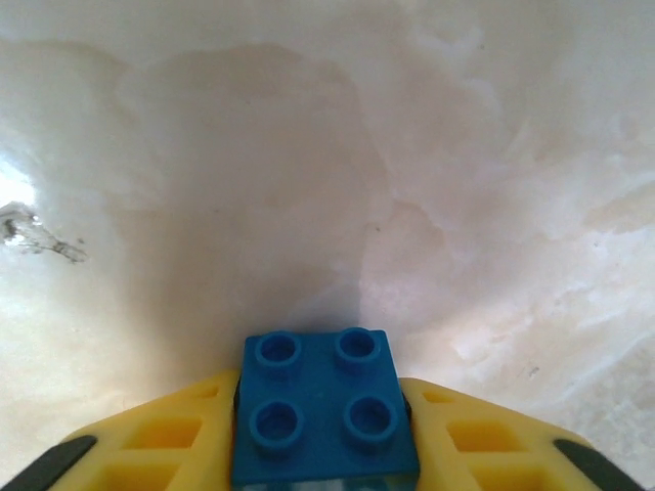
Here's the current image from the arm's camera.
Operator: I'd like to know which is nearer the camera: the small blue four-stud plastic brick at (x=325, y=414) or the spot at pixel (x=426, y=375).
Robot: small blue four-stud plastic brick at (x=325, y=414)
